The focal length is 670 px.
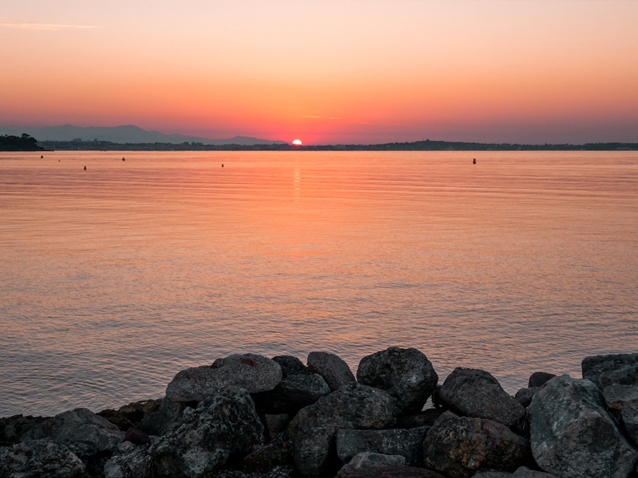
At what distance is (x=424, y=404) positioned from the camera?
10.2 metres

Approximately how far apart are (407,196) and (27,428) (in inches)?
1841

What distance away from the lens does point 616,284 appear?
761 inches

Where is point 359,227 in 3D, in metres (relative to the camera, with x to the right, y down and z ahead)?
(1.97, -0.57, 33.21)

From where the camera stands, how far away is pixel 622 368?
8.94 meters

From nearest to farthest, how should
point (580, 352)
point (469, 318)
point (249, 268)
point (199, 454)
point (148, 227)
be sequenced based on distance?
point (199, 454)
point (580, 352)
point (469, 318)
point (249, 268)
point (148, 227)

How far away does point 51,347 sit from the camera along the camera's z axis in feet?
44.4

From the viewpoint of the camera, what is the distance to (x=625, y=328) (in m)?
15.0

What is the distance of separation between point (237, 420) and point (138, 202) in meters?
41.4

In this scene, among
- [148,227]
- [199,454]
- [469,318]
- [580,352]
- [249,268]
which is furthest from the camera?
[148,227]

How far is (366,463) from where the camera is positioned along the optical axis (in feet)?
24.2

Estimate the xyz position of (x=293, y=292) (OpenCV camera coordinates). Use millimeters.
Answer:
(-688, 1461, 18347)

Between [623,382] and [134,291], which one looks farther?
[134,291]

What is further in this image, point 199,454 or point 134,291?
point 134,291

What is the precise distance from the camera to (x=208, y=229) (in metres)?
32.0

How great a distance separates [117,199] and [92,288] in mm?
32606

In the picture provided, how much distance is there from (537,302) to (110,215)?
27.0 meters

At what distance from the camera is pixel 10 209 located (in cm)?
4121

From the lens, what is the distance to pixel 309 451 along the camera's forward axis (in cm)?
810

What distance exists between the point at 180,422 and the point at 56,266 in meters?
15.7

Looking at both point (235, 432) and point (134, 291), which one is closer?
point (235, 432)

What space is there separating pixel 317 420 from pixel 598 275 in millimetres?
15052

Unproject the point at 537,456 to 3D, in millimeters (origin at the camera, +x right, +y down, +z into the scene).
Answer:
(2431, 2417, 7567)
